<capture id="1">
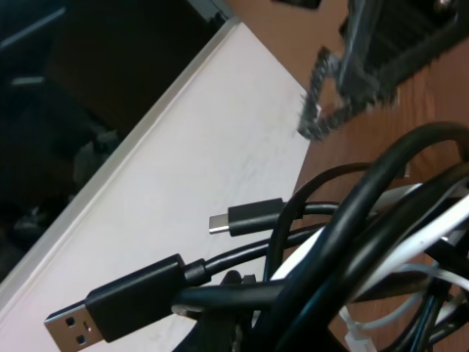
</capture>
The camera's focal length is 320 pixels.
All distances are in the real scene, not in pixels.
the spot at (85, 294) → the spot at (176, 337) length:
16.0 centimetres.
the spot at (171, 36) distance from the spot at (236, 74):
23.5 centimetres.
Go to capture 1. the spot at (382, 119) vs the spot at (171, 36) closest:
The spot at (382, 119).
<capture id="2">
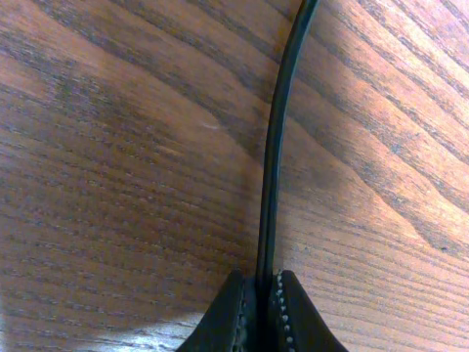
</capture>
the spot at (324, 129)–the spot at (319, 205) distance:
2.6 centimetres.
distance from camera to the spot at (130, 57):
8.2 centimetres.
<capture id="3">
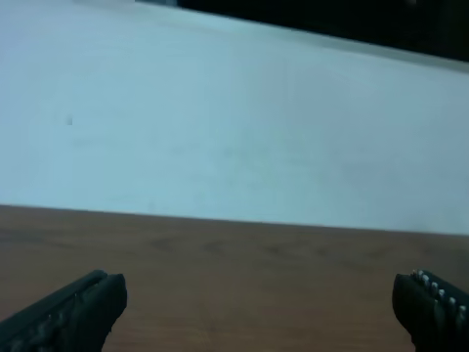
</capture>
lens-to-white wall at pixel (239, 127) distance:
59.2 centimetres.
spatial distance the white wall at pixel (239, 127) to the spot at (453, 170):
48.5 centimetres.
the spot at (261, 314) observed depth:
41.8 centimetres.
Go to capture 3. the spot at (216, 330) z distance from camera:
38.6 centimetres.
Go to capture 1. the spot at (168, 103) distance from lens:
66.6 centimetres.
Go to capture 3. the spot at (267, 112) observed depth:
58.6 centimetres.
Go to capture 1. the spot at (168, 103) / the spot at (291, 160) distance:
35.0 centimetres.
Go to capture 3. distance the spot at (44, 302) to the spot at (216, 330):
34.9 centimetres.
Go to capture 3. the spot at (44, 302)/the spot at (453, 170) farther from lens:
The spot at (453, 170).
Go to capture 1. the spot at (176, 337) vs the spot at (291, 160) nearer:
The spot at (176, 337).
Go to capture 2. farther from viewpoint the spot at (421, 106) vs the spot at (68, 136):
The spot at (421, 106).
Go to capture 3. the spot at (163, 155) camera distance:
60.0 centimetres.
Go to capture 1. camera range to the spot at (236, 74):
80.0 centimetres.
